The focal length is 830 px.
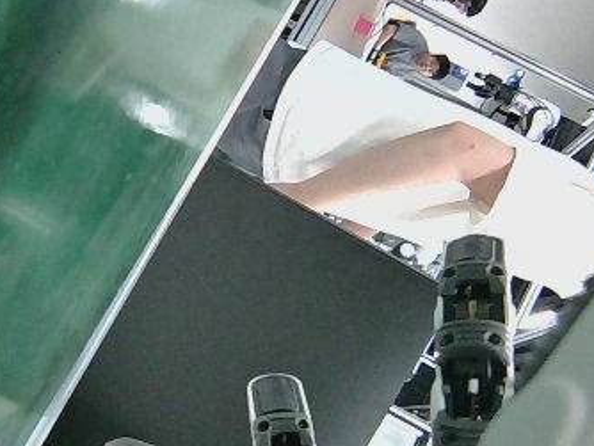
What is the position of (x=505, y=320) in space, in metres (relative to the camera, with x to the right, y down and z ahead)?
(0.053, 0.025, 0.215)

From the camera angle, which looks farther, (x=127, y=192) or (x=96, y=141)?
(x=127, y=192)

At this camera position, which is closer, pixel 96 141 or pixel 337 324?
pixel 96 141

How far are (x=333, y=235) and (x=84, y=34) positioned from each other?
1.436 ft

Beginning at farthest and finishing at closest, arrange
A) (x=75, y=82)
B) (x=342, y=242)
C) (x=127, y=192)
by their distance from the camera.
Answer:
(x=342, y=242) > (x=127, y=192) > (x=75, y=82)

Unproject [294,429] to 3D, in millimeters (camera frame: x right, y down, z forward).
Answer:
(-1, 62, 245)

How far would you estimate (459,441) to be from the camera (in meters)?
0.19

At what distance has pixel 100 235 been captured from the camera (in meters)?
0.18

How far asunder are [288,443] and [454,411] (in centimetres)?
6.2

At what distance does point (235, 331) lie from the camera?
1.841 ft

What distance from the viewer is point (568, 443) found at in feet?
0.22

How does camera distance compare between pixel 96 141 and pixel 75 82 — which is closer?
pixel 75 82

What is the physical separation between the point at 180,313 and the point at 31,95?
475mm

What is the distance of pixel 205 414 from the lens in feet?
1.88

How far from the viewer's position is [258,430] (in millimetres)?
248

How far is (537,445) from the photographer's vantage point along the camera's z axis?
70mm

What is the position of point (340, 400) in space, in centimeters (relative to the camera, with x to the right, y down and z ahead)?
(2.9, 11.9, 55.2)

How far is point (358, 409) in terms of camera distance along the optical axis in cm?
55.1

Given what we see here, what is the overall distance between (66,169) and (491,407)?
12.0 cm

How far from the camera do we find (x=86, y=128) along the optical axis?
0.423 feet

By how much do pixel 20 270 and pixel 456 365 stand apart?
4.45 inches

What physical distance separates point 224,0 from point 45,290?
72 mm

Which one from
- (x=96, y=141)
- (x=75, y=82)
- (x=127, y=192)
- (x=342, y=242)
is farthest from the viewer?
(x=342, y=242)
